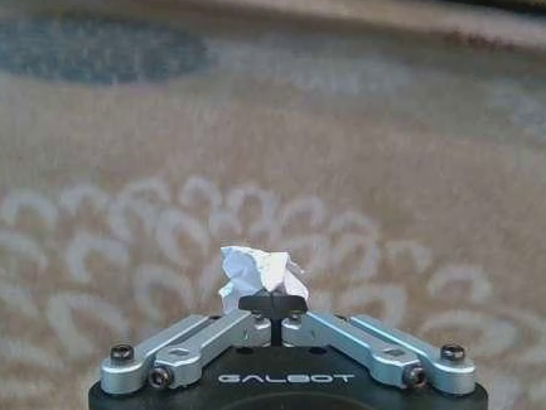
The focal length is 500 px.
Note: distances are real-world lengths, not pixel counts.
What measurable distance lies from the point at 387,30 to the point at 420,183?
743 mm

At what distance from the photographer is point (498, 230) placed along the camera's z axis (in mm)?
422

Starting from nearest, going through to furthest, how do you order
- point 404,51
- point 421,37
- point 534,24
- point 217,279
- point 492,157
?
1. point 217,279
2. point 492,157
3. point 404,51
4. point 421,37
5. point 534,24

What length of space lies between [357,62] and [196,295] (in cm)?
63.3

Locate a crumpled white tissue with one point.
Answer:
[261, 268]

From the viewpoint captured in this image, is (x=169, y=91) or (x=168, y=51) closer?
(x=169, y=91)

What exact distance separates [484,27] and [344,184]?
1136mm

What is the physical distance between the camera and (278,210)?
1.297 ft

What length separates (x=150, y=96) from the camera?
1.850 feet

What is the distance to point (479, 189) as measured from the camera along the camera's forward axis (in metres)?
0.484

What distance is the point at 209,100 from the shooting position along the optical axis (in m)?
0.579

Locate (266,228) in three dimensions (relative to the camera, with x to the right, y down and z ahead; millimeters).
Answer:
(-5, 18, 370)

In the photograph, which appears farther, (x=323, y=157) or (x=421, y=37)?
(x=421, y=37)

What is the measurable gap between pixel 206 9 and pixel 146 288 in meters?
0.877

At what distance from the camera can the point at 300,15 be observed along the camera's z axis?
1122mm

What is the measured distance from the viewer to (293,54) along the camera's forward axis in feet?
2.664

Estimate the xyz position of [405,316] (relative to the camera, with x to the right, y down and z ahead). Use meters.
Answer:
(0.082, 0.069, 0.313)

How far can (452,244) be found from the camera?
0.393 meters
